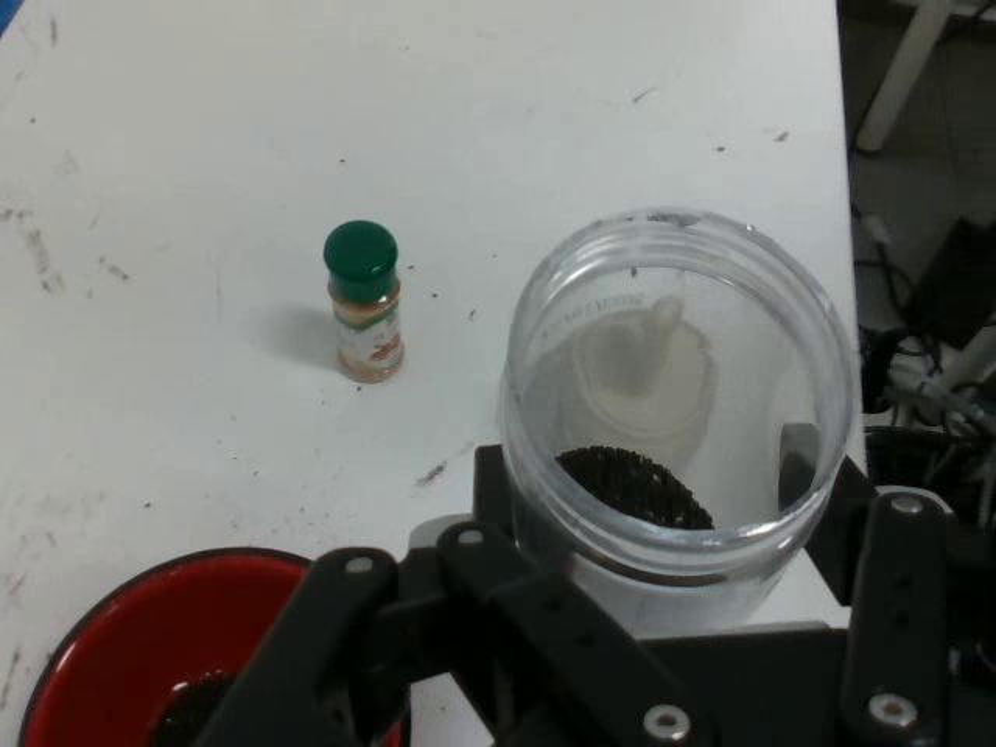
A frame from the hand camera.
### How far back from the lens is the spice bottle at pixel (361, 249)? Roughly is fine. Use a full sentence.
From the viewpoint of this photo, the spice bottle at pixel (361, 249) is 46cm away.

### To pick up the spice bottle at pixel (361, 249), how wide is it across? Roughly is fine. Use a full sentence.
The real width of the spice bottle at pixel (361, 249) is roughly 3cm.

